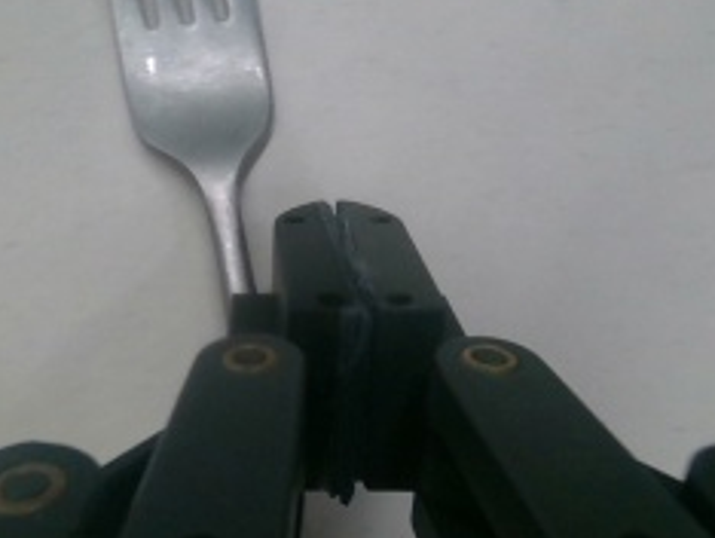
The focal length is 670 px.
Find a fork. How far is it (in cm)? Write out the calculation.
Position in the image: (194, 71)
Edges: (140, 132), (272, 111)
Apparent size = sqrt((272 - 140)^2 + (132 - 111)^2) = 134 px
Physical size: about 2.2 cm
Depth = focal length * physical size / apparent size = 670 * 2.2 / 134 = 11.0 cm
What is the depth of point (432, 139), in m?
0.114
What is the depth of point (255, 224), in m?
0.110
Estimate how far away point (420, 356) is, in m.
0.084
